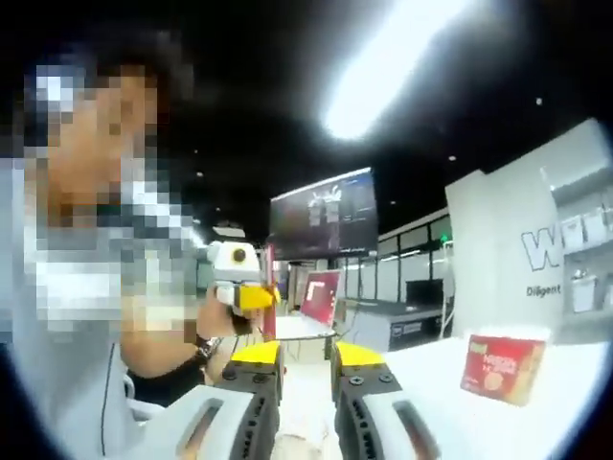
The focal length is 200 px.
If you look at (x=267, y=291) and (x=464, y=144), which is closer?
(x=267, y=291)

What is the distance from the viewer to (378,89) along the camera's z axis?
116.9 cm

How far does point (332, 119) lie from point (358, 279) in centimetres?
459.3

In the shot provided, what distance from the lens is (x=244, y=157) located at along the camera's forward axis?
2.361m

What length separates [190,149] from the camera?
6.855 ft

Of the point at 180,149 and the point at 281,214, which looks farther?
the point at 180,149

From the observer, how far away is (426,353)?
721mm

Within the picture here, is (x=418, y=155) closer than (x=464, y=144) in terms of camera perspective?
No

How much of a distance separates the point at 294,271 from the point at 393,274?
3087 mm

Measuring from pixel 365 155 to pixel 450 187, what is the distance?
1.412m

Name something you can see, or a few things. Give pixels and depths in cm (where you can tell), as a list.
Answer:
- white table (420,383): 44.6 cm
- red box (498,366)
- red pouch (270,273): 21.9 cm

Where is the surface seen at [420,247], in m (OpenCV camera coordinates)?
(2.321, -0.015, 3.755)

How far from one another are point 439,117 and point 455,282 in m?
2.046

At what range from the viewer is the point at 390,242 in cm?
469.9

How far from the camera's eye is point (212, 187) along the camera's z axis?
9.849 feet

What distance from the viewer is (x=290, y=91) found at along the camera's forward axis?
1.415 meters

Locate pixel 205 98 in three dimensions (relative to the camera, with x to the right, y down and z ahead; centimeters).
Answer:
(-99.6, -146.4, 138.1)

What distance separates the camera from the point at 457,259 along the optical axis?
2.195 metres
